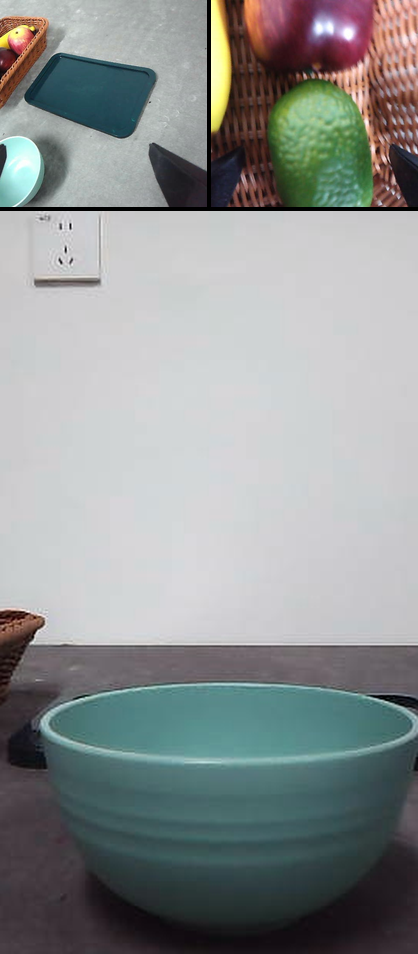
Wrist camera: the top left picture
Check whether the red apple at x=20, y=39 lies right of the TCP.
No.
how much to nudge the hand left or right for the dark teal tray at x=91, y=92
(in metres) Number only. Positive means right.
0.030
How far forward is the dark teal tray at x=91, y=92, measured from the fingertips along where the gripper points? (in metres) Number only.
0.289
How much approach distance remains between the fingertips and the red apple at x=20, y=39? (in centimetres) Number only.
40.1
